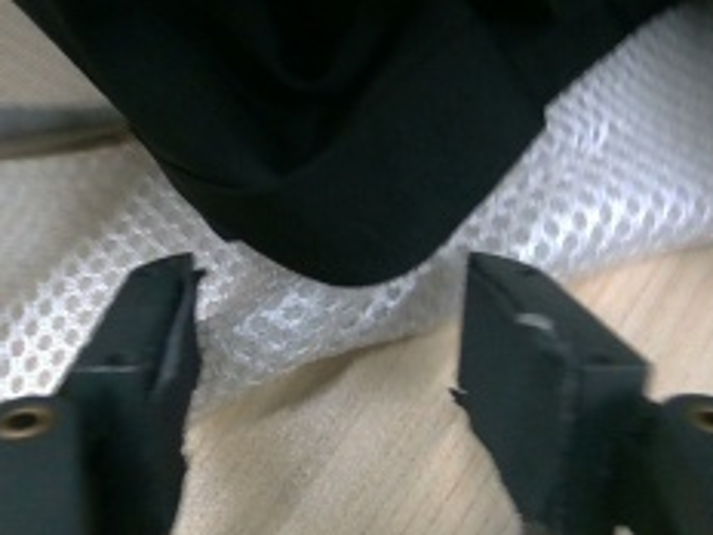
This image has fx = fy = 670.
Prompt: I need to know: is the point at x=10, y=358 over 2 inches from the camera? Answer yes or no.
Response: yes

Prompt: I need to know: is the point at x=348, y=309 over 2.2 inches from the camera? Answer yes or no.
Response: yes

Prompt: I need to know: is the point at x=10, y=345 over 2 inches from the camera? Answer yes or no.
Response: yes

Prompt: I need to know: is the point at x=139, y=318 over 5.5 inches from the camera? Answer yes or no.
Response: no

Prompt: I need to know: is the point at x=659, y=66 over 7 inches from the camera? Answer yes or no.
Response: no

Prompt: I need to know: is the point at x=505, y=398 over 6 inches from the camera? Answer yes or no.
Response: no

